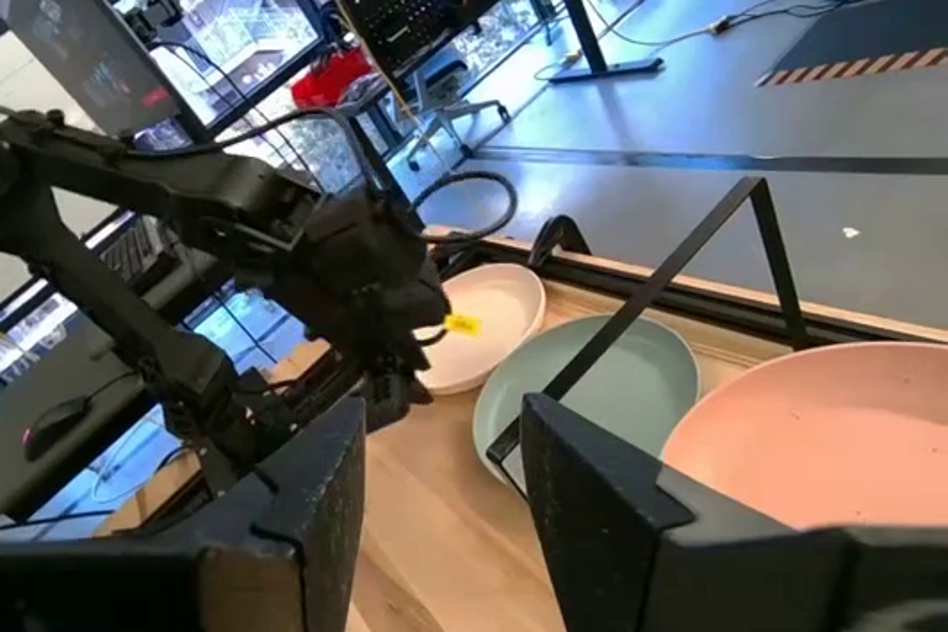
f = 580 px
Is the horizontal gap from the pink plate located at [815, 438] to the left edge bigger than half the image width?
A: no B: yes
B
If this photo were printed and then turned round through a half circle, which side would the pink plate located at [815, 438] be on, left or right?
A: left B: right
A
